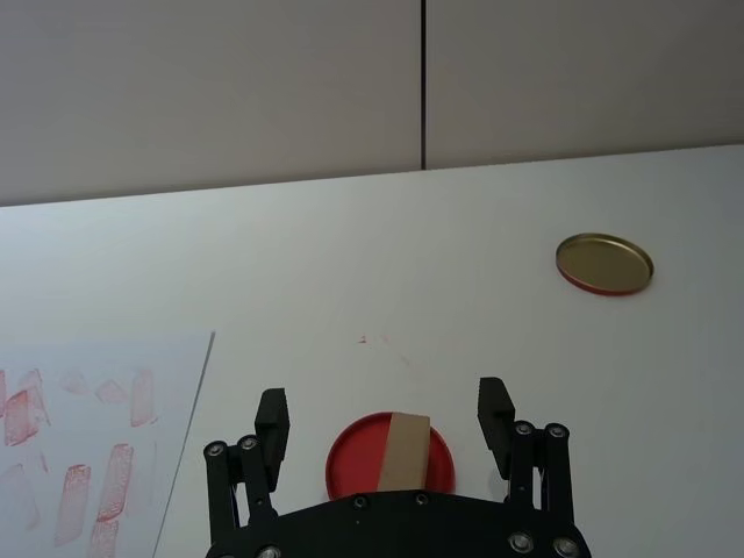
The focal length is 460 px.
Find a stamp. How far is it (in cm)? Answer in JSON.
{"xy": [406, 451], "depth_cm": 19.7}
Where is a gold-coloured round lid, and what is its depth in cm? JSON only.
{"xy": [603, 263], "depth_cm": 33.3}
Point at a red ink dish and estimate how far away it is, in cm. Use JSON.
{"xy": [350, 464], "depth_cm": 23.7}
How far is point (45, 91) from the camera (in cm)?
38.8
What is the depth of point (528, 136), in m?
0.438
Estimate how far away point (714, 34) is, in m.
0.383
